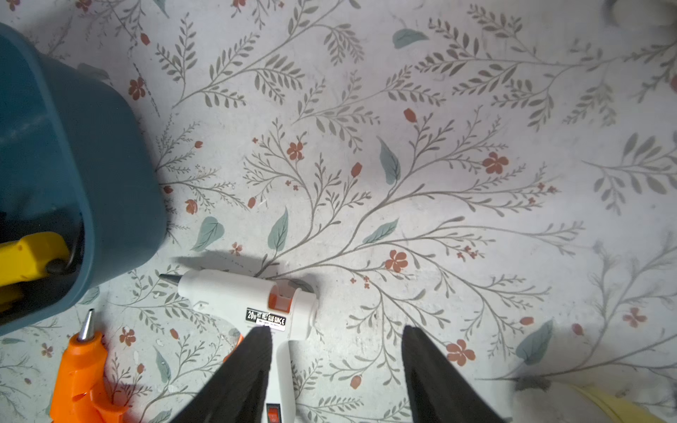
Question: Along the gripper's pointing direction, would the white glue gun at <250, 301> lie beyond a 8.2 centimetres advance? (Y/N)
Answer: N

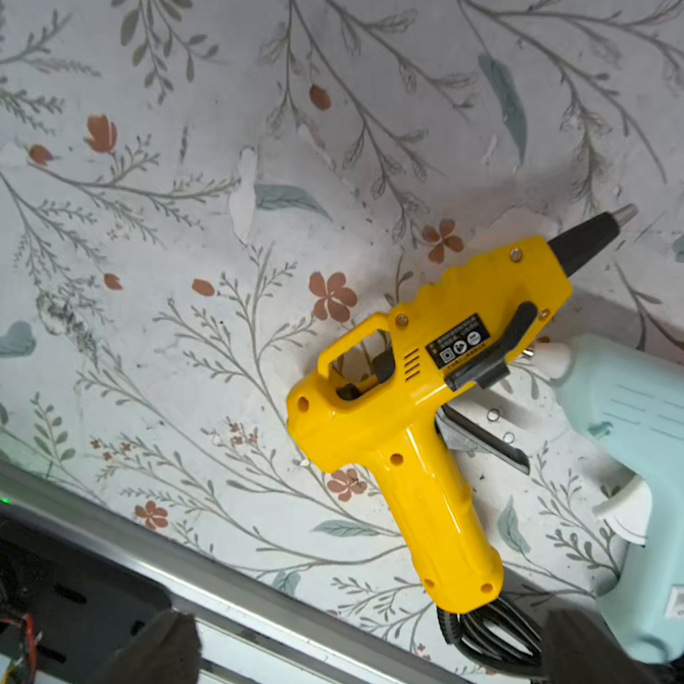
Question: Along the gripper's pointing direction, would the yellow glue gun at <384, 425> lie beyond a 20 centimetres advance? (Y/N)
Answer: N

